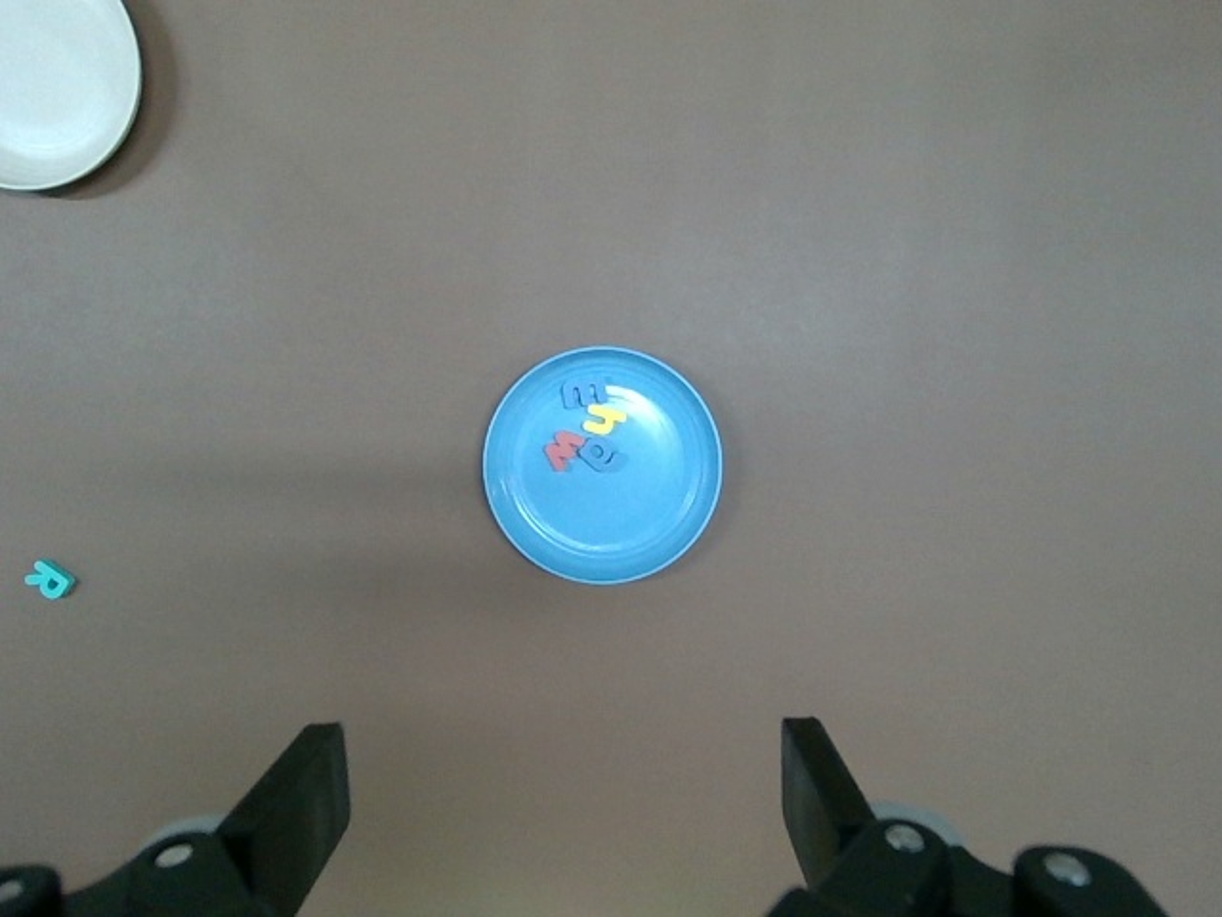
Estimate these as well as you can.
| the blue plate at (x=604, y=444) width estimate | 196mm. |
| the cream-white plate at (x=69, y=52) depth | 597mm. |
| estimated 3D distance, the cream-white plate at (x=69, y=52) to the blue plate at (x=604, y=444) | 539mm. |
